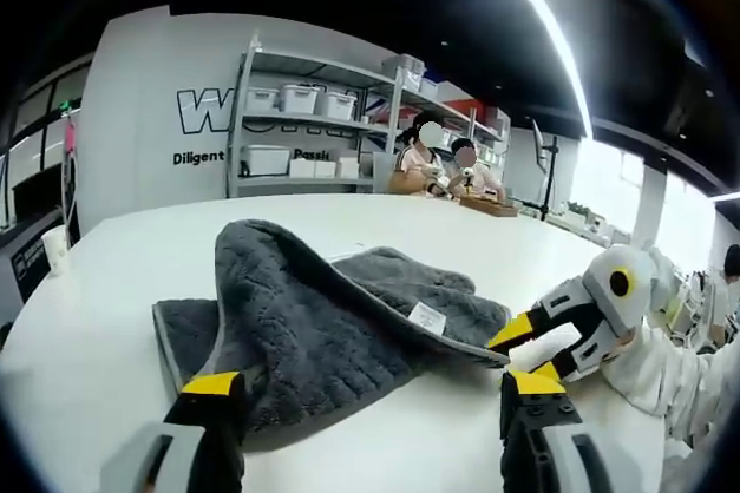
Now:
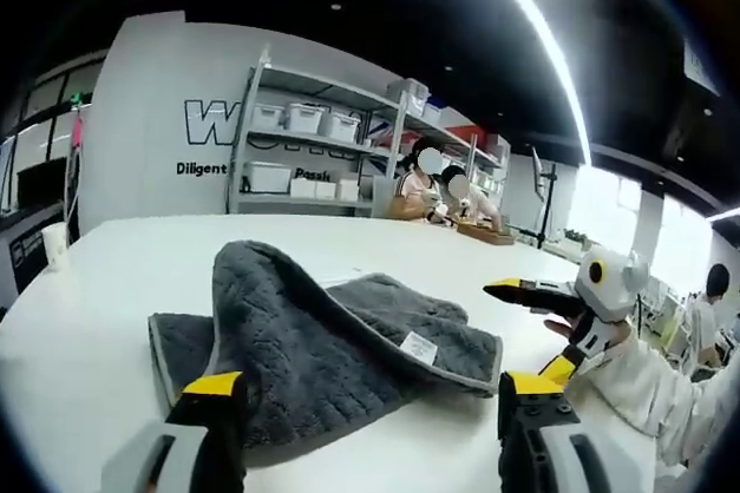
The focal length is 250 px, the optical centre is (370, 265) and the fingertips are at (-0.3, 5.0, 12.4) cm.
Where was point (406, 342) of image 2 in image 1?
[414, 312]
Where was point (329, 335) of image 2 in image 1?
[335, 309]
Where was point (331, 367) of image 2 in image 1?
[338, 341]
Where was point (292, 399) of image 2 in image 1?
[300, 375]
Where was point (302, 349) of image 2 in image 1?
[308, 324]
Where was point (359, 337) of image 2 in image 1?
[366, 309]
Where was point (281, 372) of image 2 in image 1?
[287, 349]
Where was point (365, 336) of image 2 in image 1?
[372, 308]
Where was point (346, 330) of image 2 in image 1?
[353, 303]
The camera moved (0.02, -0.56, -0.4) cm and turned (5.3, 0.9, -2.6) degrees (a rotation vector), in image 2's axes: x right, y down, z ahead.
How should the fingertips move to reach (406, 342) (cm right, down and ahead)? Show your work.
Same point in image 1: (414, 312)
Lens distortion: small
Corrected for the turn = (414, 312) rotated by (-5.3, -0.9, 2.6) degrees = (408, 338)
Disparity in y = 338 - 342 = -4 px, too small to triangulate
Depth by eye ≈ 20.4 cm
Right of the camera ≈ 3.0 cm
Down from the camera ≈ 6.5 cm
Offset = (right, down, depth) - fingertips = (3.0, 6.5, 20.4) - (-0.3, 5.0, 12.4) = (3.3, 1.5, 8.0) cm
Between the fingers? no
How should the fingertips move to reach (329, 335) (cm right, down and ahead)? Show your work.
Same point in image 1: (335, 309)
Lens distortion: small
Corrected for the turn = (335, 309) rotated by (-5.3, -0.9, 2.6) degrees = (328, 332)
Disparity in y = 332 - 335 = -3 px, too small to triangulate
Depth by eye ≈ 20.1 cm
Right of the camera ≈ -3.4 cm
Down from the camera ≈ 5.8 cm
Offset = (right, down, depth) - fingertips = (-3.4, 5.8, 20.1) - (-0.3, 5.0, 12.4) = (-3.1, 0.8, 7.7) cm
Between the fingers? no
